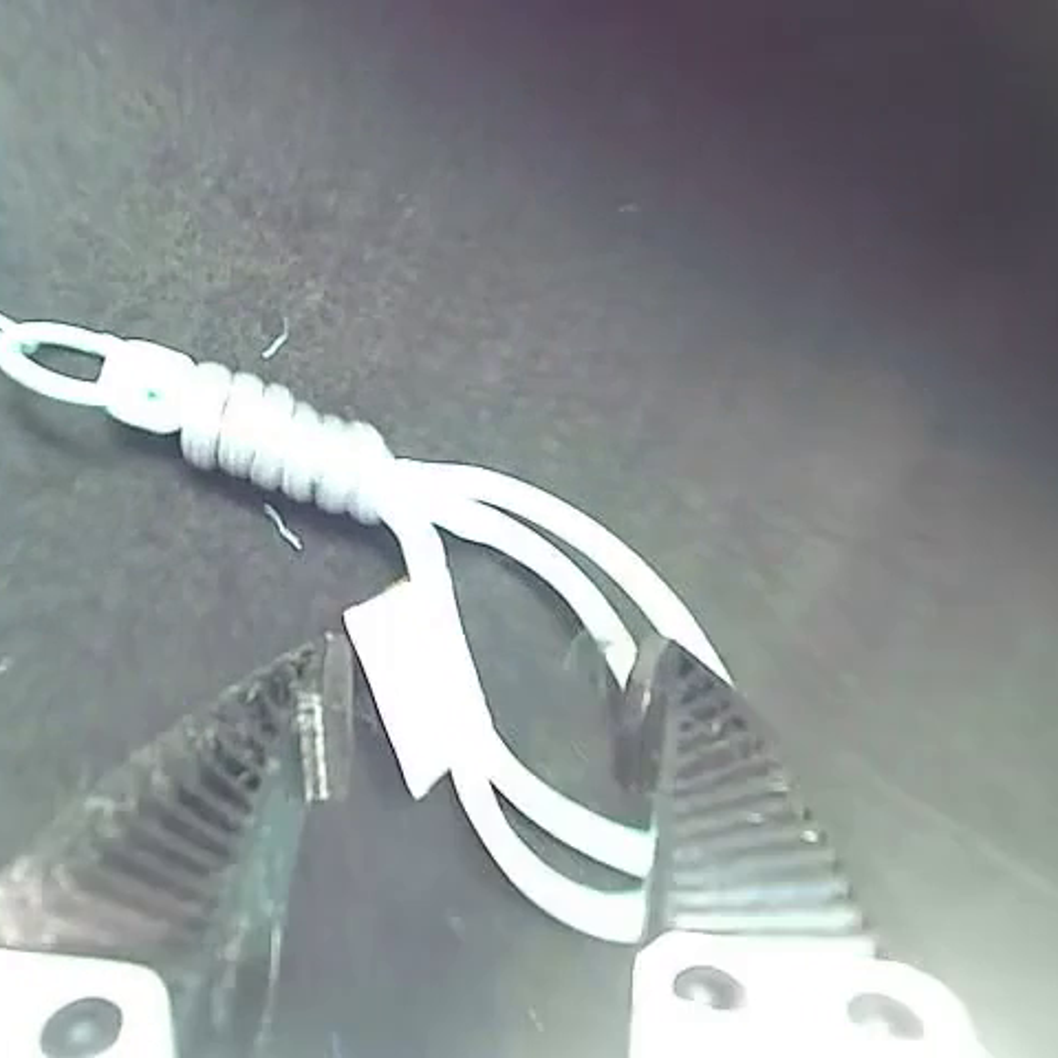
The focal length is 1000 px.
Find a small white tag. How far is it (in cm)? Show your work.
Position in the image: (426, 721)
Edges: (388, 591), (453, 762)
Size in pixels = √((453 − 388)² + (762 − 591)²) = 183 px
True size ≈ 3.4 cm
Depth = focal length × true size / size in pixels = 1000 × 3.4 / 183 = 18.6 cm
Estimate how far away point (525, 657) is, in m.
0.187
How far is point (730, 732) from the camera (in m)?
0.112
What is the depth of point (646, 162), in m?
0.195
